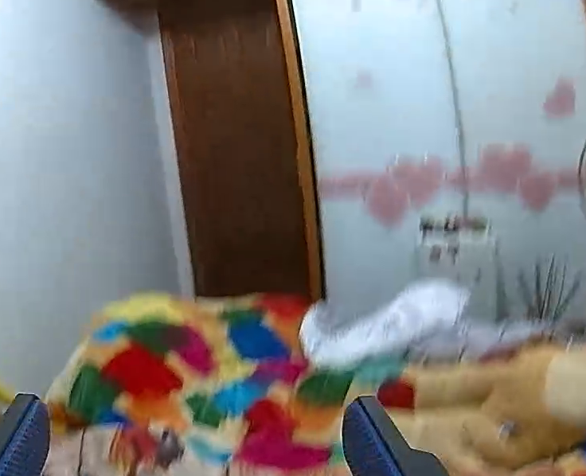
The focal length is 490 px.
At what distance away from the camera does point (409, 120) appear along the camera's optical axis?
220.9cm

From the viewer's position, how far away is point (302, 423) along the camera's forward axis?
89.4cm

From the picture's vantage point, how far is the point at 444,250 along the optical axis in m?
1.940

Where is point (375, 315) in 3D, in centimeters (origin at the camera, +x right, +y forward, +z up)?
(22.1, 128.1, -20.0)

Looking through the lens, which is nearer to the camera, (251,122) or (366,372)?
(366,372)

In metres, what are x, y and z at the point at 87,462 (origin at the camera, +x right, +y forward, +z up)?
(-0.372, 0.790, -0.421)

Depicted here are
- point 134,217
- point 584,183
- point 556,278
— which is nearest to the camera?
point 584,183

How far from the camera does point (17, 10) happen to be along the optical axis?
5.670 ft

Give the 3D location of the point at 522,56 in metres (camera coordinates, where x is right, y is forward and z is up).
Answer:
(1.111, 2.028, 0.847)

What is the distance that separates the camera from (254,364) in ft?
3.816

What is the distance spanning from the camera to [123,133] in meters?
2.629

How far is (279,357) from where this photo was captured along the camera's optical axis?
122.4 centimetres

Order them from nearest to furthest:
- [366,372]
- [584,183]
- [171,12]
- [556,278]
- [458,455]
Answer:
[458,455], [366,372], [584,183], [556,278], [171,12]

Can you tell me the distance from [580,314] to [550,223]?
1.501 feet

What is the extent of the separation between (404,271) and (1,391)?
1817mm

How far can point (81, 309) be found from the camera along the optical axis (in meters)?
2.117

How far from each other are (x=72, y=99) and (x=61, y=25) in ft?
1.294

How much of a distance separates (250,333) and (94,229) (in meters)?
1.387

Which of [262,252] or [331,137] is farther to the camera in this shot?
[262,252]

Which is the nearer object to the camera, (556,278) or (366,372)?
(366,372)

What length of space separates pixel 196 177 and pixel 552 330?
2.511m

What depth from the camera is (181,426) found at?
34.62 inches

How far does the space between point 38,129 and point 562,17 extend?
248.1 centimetres
